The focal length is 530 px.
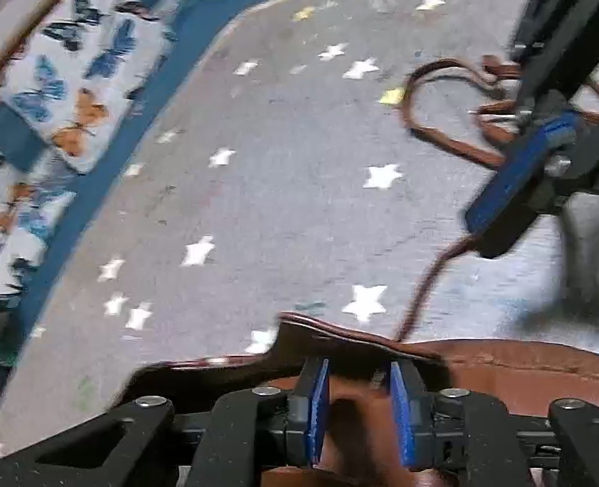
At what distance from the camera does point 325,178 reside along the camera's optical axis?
0.355m

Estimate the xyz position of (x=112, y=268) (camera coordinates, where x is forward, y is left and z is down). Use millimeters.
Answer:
(469, 174, 23)

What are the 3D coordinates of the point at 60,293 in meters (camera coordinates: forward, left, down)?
(0.512, 0.252, 0.052)

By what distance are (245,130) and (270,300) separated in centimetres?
19.0

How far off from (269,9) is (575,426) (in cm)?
61.3

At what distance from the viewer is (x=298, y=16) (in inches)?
21.12

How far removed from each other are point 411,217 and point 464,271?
0.053 m

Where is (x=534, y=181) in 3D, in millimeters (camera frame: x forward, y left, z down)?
(157, -75, -20)

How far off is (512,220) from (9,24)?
263.9cm

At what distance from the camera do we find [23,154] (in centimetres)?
164.0

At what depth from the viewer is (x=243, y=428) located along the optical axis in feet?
0.302

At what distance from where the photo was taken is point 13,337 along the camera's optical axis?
1.300 m

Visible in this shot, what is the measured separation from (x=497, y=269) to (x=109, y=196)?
1.467 feet

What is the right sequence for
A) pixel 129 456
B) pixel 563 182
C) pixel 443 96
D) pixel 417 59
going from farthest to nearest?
pixel 417 59
pixel 443 96
pixel 563 182
pixel 129 456

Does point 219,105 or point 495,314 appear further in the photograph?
point 219,105

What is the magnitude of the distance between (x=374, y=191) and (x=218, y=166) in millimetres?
178

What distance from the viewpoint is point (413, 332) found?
0.251 m

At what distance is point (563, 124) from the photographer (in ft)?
0.490

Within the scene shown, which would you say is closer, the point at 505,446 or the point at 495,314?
the point at 505,446

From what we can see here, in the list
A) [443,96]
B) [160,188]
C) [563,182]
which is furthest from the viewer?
[160,188]

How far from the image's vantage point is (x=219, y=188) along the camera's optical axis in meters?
0.429

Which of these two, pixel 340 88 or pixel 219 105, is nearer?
pixel 340 88

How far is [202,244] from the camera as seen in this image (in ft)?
1.309
